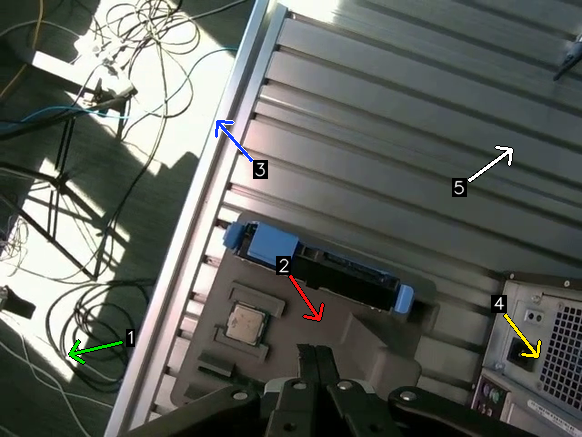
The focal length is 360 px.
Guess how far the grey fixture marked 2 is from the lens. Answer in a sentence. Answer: It's roughly 364 millimeters from the lens.
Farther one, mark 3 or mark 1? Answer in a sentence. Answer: That would be mark 1.
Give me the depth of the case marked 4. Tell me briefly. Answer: Maybe 317 millimeters.
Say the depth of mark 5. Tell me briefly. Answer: Estimated at 386 millimeters.
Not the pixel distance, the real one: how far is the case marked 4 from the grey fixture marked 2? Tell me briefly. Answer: Around 198 millimeters, point to point.
